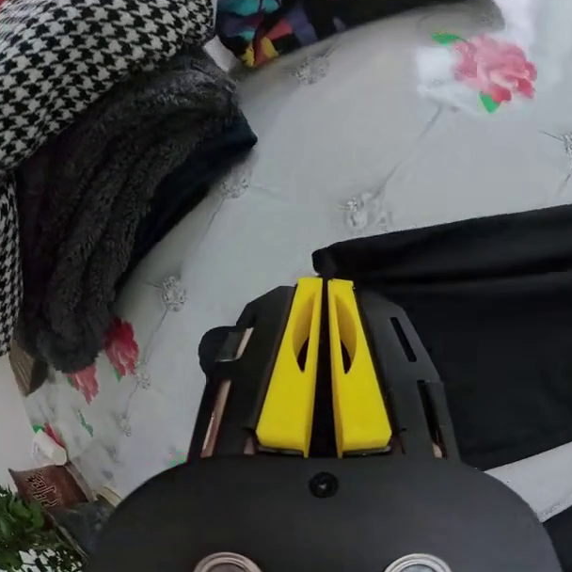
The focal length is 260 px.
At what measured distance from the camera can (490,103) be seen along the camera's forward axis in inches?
5.47

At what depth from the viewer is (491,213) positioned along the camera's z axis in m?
0.151

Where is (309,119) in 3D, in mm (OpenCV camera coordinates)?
(16, -143, 200)

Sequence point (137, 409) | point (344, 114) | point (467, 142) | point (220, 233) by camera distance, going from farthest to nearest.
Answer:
point (137, 409), point (220, 233), point (344, 114), point (467, 142)

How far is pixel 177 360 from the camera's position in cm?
27.1

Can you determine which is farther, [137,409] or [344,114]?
[137,409]

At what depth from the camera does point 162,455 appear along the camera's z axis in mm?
306

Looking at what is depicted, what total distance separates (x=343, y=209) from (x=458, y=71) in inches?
6.45

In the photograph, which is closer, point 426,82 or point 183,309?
point 426,82

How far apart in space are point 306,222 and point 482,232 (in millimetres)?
138

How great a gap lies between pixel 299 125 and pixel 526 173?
193mm

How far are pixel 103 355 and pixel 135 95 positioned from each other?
1.128 ft

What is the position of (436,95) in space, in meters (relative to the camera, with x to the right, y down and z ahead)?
(0.116, -0.156, 0.157)

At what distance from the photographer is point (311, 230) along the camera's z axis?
205 mm

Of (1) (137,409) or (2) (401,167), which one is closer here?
(2) (401,167)

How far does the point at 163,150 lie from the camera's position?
18.6cm

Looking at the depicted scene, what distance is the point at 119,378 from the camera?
325 millimetres

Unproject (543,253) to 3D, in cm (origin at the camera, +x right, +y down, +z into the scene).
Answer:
(19.3, -2.4, 13.7)

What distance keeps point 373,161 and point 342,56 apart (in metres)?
0.116

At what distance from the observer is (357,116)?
185mm

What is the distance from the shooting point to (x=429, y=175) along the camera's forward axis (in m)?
0.167

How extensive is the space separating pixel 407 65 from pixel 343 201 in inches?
5.55

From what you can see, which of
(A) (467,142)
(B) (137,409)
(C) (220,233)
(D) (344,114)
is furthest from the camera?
(B) (137,409)
